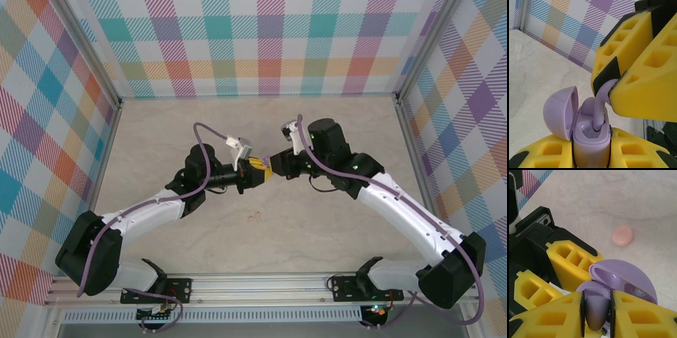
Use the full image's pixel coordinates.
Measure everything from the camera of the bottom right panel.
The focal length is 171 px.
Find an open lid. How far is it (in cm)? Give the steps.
Position in the image: (626, 279)
Opposite edges: (590, 266), (653, 287)
Size in pixels = sqrt((653 - 590)**2 + (287 - 266)**2) = 66 px
Physical size ~ 4.2 cm
Distance from the camera = focal length * physical size / size in pixels = 171 * 4.2 / 66 = 10.9 cm
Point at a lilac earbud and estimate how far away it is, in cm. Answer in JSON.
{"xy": [596, 307], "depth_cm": 8.5}
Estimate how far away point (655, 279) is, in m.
0.332
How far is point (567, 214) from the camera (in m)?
0.524
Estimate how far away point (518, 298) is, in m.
0.102
